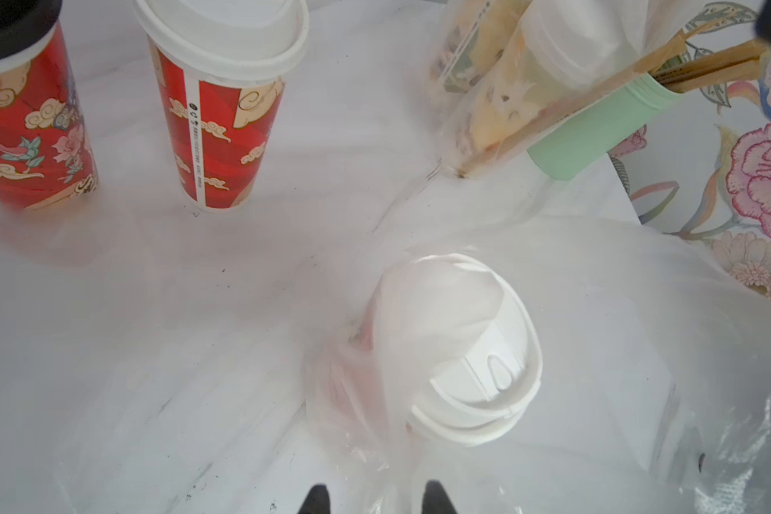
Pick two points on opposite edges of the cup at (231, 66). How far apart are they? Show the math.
Actual size ~ 8.5 cm
Endpoints: (158, 86), (305, 47)
Size in the image = sqrt((305 - 158)**2 + (86 - 47)**2) = 152 px
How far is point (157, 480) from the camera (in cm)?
26.4
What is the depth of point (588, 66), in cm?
30.8
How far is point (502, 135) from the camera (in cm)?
38.6
